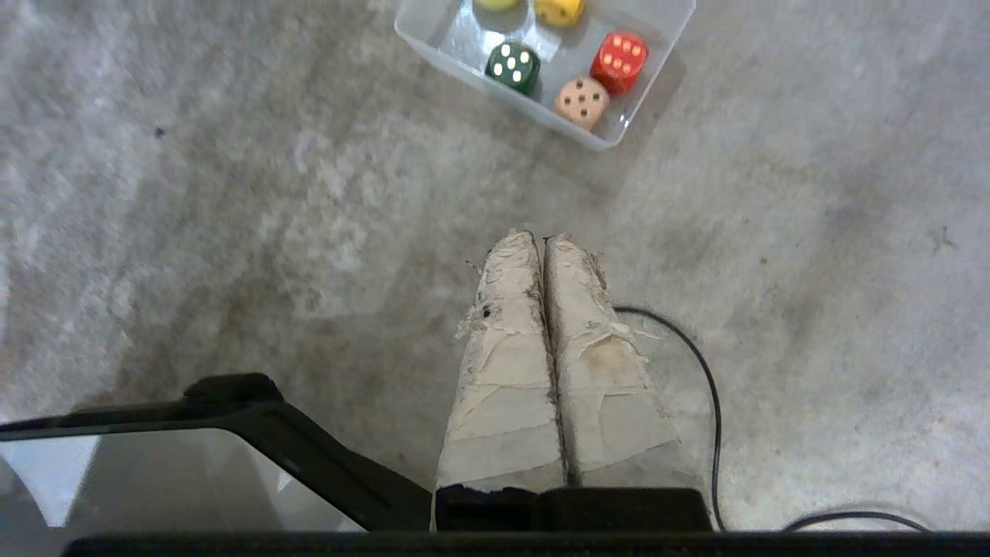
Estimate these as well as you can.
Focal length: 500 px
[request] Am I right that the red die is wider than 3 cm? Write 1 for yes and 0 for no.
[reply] 1
